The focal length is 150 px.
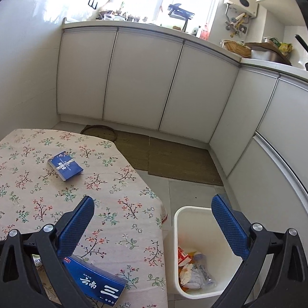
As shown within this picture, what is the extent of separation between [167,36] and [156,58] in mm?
166

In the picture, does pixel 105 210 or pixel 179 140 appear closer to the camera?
pixel 105 210

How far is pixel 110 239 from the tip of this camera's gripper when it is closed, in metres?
0.18

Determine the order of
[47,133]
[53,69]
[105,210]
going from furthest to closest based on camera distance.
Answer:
[53,69], [47,133], [105,210]

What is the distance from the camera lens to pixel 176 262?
219 millimetres

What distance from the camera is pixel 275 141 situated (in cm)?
45.7

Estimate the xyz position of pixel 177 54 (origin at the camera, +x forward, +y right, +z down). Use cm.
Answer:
(72.8, 14.2, -60.0)

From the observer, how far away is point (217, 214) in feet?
0.31

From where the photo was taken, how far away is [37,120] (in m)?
0.71

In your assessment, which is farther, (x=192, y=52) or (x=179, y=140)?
(x=179, y=140)

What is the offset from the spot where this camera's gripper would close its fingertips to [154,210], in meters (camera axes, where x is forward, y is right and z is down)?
(0.187, 0.000, 0.089)

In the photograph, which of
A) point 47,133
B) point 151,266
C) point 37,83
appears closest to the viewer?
point 151,266

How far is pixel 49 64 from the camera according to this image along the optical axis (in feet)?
2.06

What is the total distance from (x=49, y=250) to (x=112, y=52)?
0.97m

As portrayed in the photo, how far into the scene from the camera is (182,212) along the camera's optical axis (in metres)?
0.33

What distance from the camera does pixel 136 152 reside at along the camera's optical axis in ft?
3.03

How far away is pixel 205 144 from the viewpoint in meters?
1.12

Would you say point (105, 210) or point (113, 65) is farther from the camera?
point (113, 65)

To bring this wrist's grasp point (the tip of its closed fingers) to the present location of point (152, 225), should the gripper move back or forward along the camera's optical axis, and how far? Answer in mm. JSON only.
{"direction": "forward", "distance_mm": 153}

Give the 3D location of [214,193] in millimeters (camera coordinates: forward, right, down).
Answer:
(785, 356, 229)

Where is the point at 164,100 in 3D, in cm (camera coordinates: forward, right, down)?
(90.9, 7.2, -34.7)

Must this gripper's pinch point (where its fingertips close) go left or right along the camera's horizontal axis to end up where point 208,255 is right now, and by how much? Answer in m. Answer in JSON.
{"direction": "right", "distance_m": 0.201}

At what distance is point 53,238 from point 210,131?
1109mm

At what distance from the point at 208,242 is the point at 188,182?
42.3 centimetres

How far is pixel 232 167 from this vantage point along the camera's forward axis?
738 mm

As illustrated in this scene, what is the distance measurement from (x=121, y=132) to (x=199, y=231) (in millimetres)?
868

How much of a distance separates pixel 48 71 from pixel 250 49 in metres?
1.35
